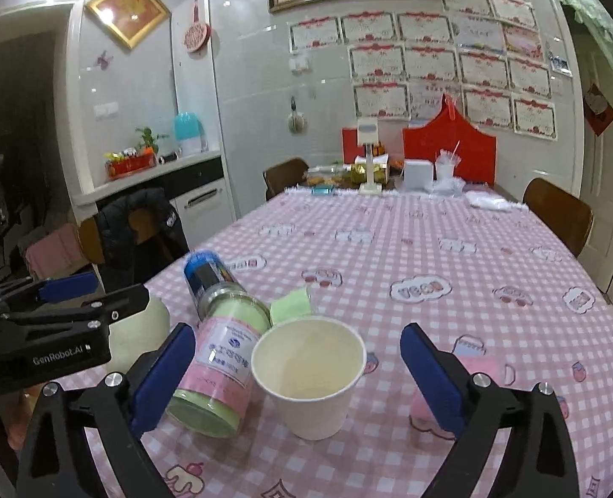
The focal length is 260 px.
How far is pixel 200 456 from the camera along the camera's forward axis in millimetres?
155

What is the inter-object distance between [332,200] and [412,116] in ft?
2.384

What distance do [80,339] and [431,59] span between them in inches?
55.63

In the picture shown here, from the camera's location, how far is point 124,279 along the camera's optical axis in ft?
2.732

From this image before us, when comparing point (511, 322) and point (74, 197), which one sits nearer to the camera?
point (511, 322)

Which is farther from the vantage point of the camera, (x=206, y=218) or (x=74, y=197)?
(x=206, y=218)

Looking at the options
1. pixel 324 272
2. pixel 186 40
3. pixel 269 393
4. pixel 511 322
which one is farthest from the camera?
pixel 186 40

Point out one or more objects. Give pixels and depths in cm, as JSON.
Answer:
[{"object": "white paper cup", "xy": [309, 375], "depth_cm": 20.0}, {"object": "pink cup", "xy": [479, 363], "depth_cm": 15.5}]

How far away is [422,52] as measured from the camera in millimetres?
886

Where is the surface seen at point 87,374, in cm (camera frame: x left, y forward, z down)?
(28.0, 21.8, 16.1)

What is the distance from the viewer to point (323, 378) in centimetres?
20.0

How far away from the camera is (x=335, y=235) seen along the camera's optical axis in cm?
53.3

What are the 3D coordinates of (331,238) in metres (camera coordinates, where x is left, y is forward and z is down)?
(-0.049, 0.516, -0.020)

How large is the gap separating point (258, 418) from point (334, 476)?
86 millimetres

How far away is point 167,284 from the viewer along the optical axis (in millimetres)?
409

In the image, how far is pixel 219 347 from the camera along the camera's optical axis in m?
0.193

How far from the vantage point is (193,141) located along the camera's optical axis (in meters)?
1.415

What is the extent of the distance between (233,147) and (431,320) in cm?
152.2
